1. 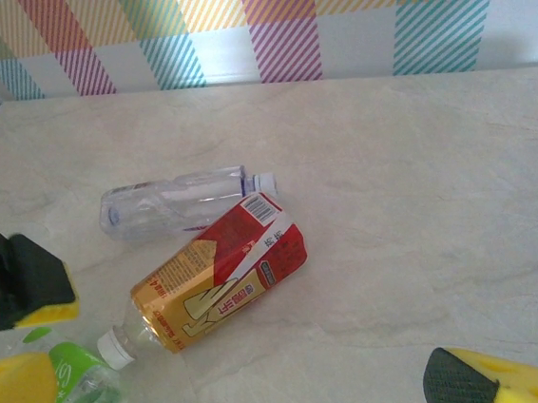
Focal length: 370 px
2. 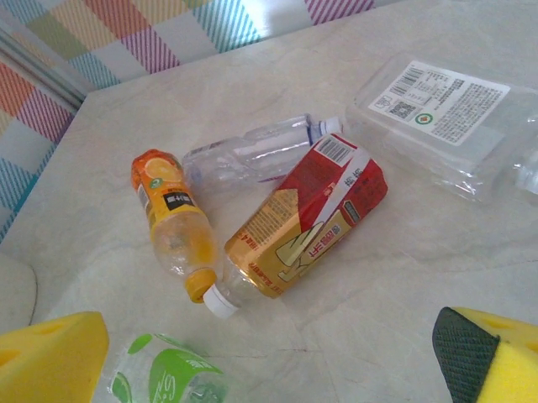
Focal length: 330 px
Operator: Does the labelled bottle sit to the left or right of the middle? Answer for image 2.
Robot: left
